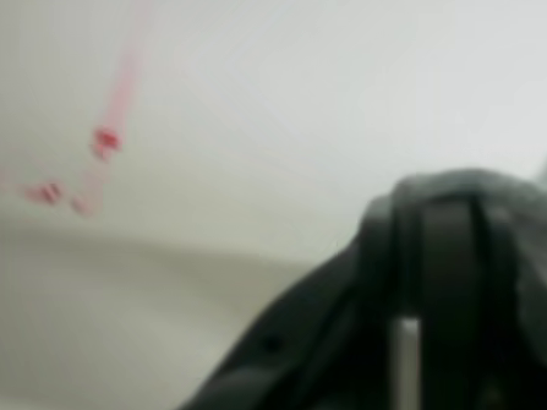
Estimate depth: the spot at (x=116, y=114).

34.3 cm.

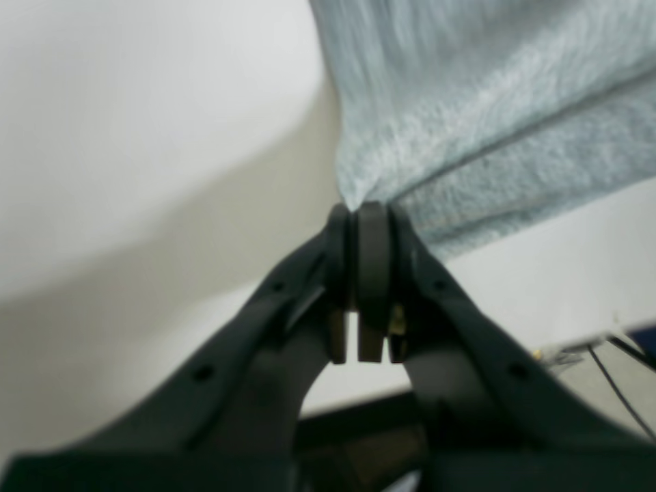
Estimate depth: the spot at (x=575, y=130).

15.2 cm.

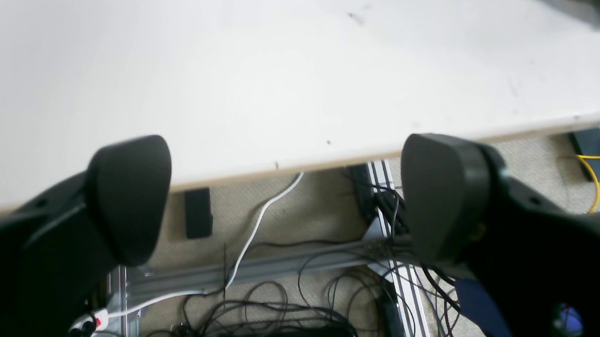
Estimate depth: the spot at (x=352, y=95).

19.9 cm.

